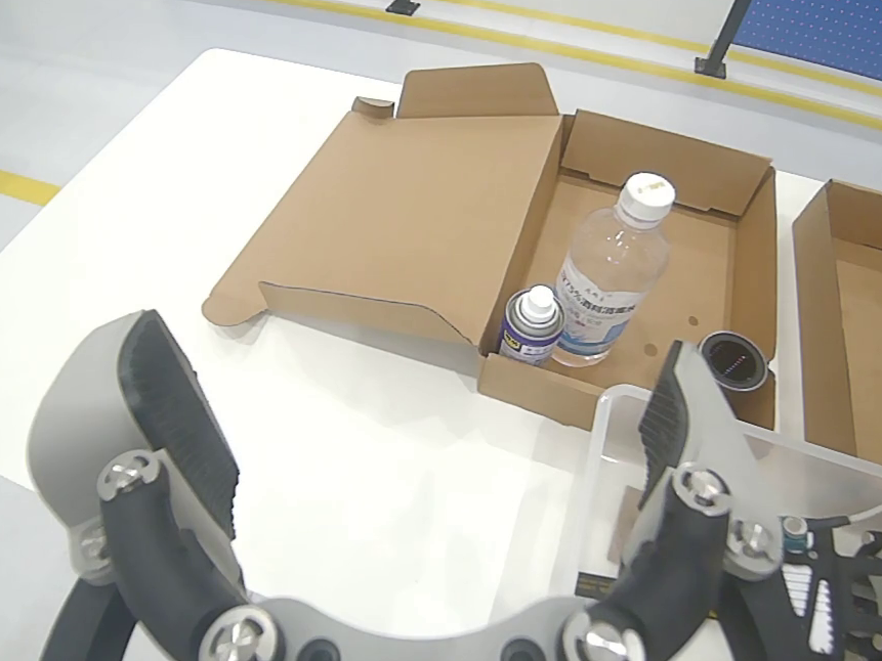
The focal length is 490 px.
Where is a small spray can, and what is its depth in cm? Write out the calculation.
Position in the image: (533, 319)
Edge pixels: (504, 316), (560, 330)
Size in pixels = √((560 - 504)² + (330 - 316)²) = 58 px
True size ≈ 4.1 cm
Distance = focal length × true size / size in pixels = 490 × 4.1 / 58 = 34.6 cm
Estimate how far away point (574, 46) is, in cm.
216.6
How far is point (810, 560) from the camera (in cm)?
22.8
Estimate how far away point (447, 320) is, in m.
0.350
